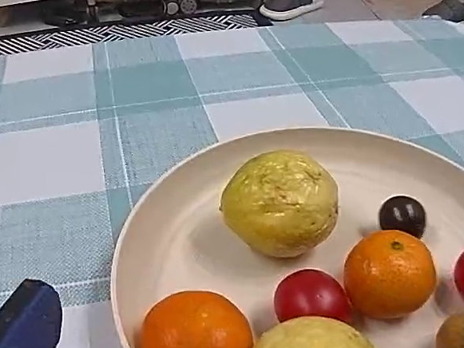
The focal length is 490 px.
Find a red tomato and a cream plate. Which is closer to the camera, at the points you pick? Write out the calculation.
Red tomato: at (311, 292), depth ~ 21.8 cm
Cream plate: at (178, 242), depth ~ 27.3 cm
Comparison: 21.8 < 27.3
Closer: red tomato
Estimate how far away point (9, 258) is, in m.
0.260
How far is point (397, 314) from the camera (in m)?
0.229
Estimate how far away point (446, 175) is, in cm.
30.6
